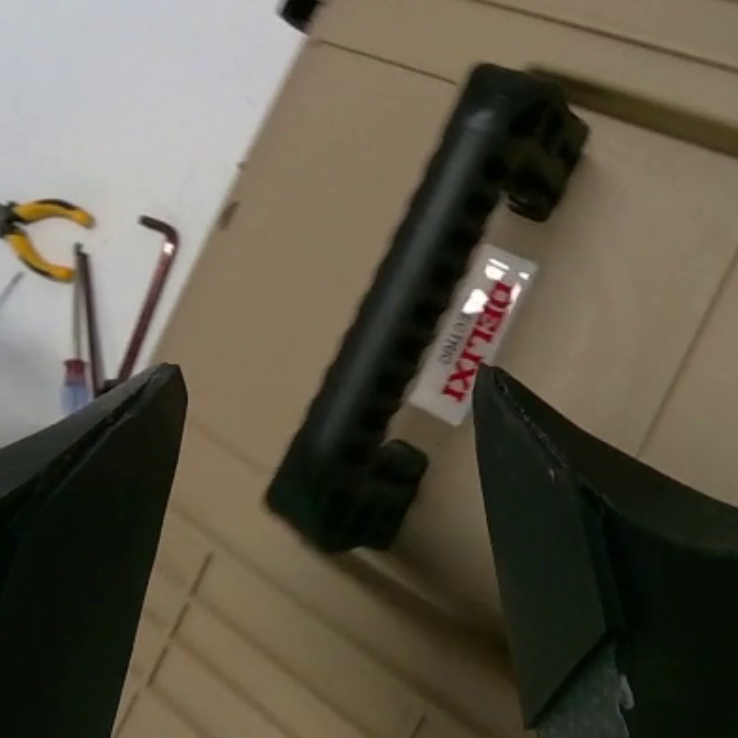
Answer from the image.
Do you know how far the fingertips are from the black handle at x=344, y=487? Reply in plain English.
=> I estimate 0.06 meters.
